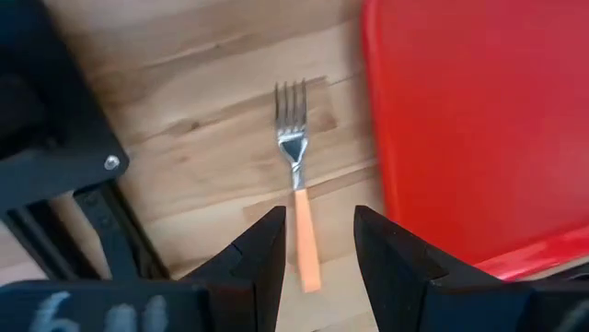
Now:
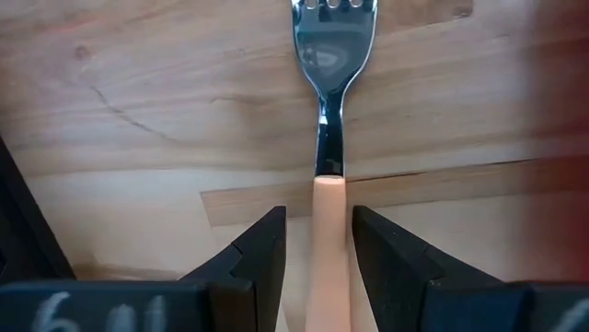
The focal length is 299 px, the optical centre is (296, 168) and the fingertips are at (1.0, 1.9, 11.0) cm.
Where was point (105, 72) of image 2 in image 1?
[196, 165]
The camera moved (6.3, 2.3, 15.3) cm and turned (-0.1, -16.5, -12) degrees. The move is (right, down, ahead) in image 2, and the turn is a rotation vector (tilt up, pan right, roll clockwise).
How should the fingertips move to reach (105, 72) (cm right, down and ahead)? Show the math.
In image 1: (196, 165)
Lens distortion: small
Without the rotation = (196, 165) rotated by (0.1, 16.5, 12) degrees = (288, 154)
Shift in x = 288 - 105 = 183 px
Pixels from centre = 288 - 296 = -8 px
Depth = (focal length * move right - pixels from centre * move ahead) / shift = (299 * 6.3 - (-8) * 15.3) / 183 = (1883.7 - (-122.4)) / 183 = 2006.1 / 183 = 11.0 cm
Right of the camera = (x - centre x) * depth / focal length = (105 - 296) * 11.0 / 299 = -7.0 cm
Down from the camera = (y - centre y) * depth / focal length = (72 - 168) * 11.0 / 299 = -3.5 cm
From the fingertips = (right, down, depth) - fingertips = (-7.0, -3.5, 11.0) - (1.0, 1.9, 11.0) = (-8.0, -5.4, 0.0) cm
Between the fingers? no
